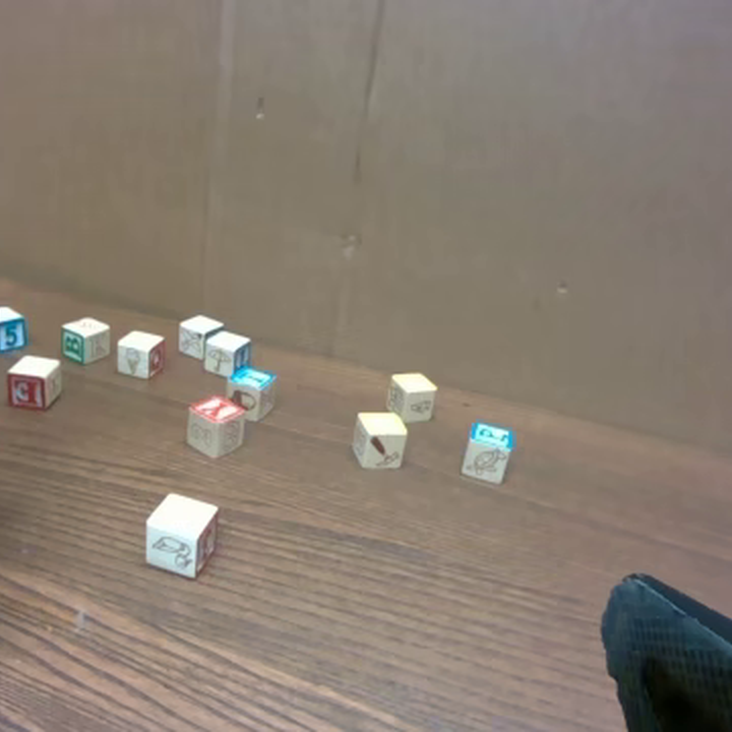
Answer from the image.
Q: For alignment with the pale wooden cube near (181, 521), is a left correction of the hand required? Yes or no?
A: Yes
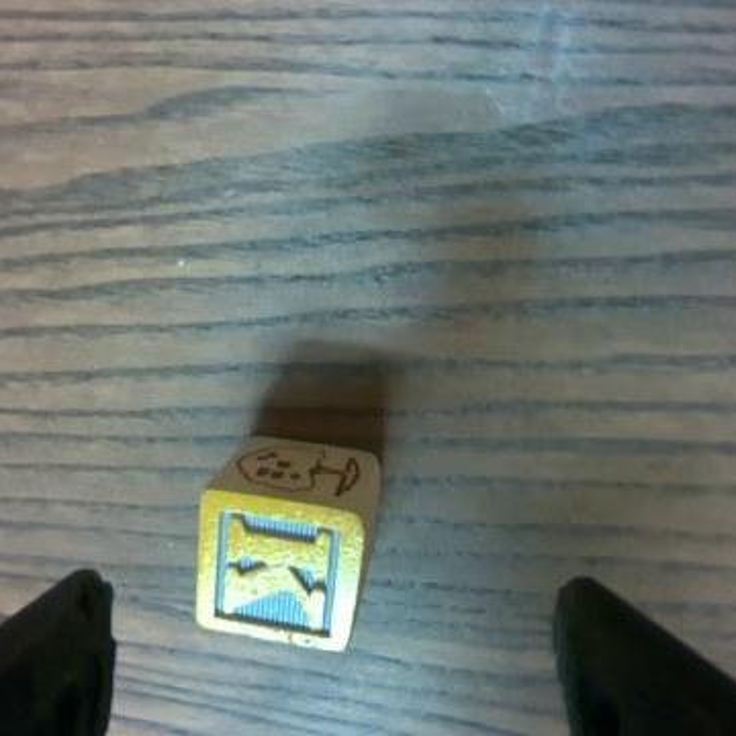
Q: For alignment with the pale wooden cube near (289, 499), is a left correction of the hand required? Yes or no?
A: Yes
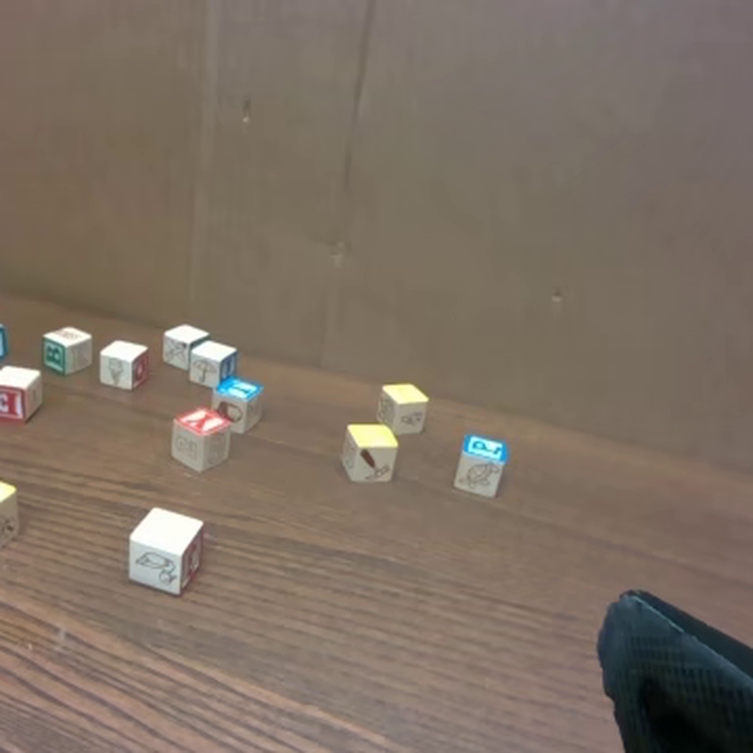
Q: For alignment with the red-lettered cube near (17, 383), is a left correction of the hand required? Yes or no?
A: Yes
